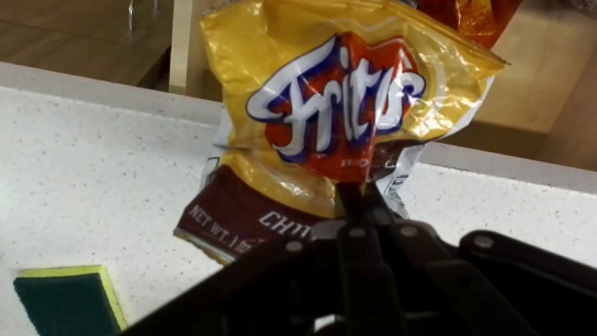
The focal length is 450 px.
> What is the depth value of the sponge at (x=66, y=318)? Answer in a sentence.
Along the camera's viewing axis, the sponge at (x=66, y=318) is 35.7 centimetres out.
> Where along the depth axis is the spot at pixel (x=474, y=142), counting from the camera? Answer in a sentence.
Along the camera's viewing axis, the spot at pixel (x=474, y=142) is 46.7 centimetres out.
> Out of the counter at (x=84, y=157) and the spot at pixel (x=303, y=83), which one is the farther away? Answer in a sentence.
Of the counter at (x=84, y=157) and the spot at pixel (x=303, y=83), the one farther from the camera is the counter at (x=84, y=157).
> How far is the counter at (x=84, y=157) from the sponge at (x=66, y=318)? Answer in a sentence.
A straight line from the counter at (x=84, y=157) to the sponge at (x=66, y=318) would be 14.6 centimetres long.
